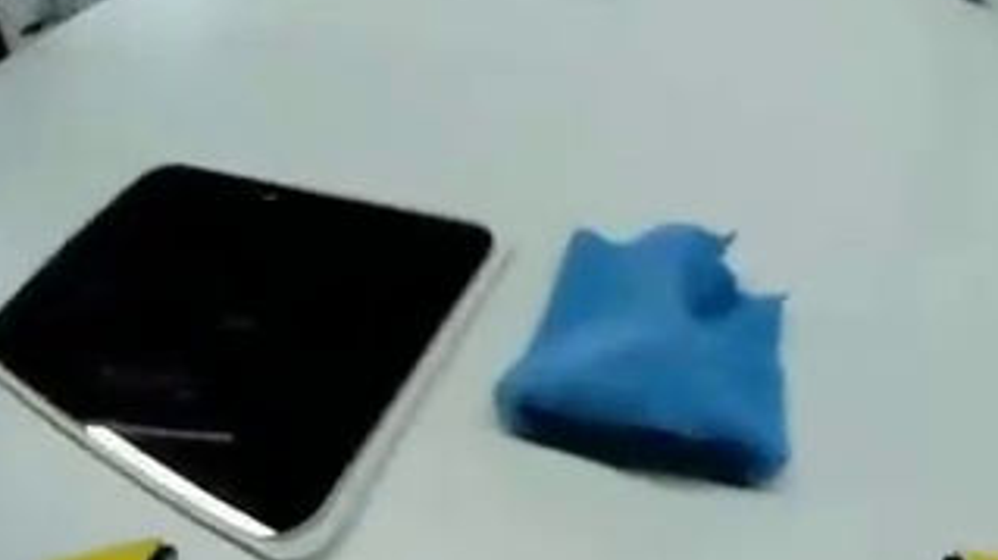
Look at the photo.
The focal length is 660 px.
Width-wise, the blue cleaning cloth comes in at 3.3 inches.
